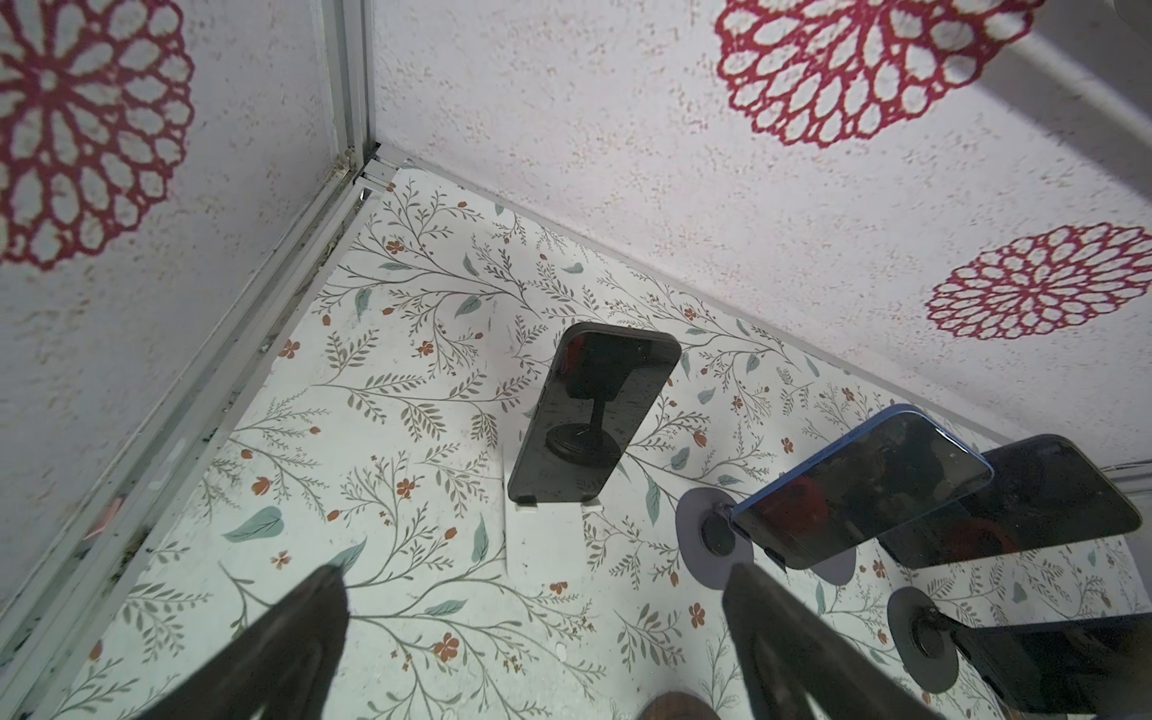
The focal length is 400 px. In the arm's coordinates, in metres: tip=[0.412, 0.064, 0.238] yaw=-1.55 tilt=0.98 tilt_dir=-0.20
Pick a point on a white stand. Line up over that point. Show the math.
White stand: at (542, 528)
Where the gripper would land: (450, 582)
Offset right in the picture ≈ 0.065 m
Offset up in the picture ≈ 0.035 m
Picture right, in the arm's axes = (cos(yaw), sin(yaw)) = (cos(-1.55), sin(-1.55)) = (0.021, -1.000)
Picture up, in the arm's axes = (-sin(yaw), cos(yaw)) = (1.000, 0.021)
Move = offset right · picture right + offset up · picture up = 0.065 · (0.021, -1.000) + 0.035 · (1.000, 0.021) = (0.036, -0.064) m
Goal = tip + move = (0.412, 0.064) + (0.036, -0.064) = (0.448, 0.000) m
Distance to move = √(0.036² + (-0.064)²) = 0.073 m
Already lined up (within 0.02 m)? 0.073 ≥ 0.02, so no
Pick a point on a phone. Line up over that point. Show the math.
Phone: at (897, 468)
Where the gripper would land: (450, 582)
Offset right in the picture ≈ 0.257 m
Offset up in the picture ≈ 0.059 m
Picture right, in the arm's axes = (cos(yaw), sin(yaw)) = (cos(-1.55), sin(-1.55)) = (0.021, -1.000)
Picture up, in the arm's axes = (-sin(yaw), cos(yaw)) = (1.000, 0.021)
Move = offset right · picture right + offset up · picture up = 0.257 · (0.021, -1.000) + 0.059 · (1.000, 0.021) = (0.064, -0.256) m
Goal = tip + move = (0.412, 0.064) + (0.064, -0.256) = (0.476, -0.192) m
Distance to move = √(0.064² + (-0.256)²) = 0.264 m
Already lined up (within 0.02 m)? 0.264 ≥ 0.02, so no
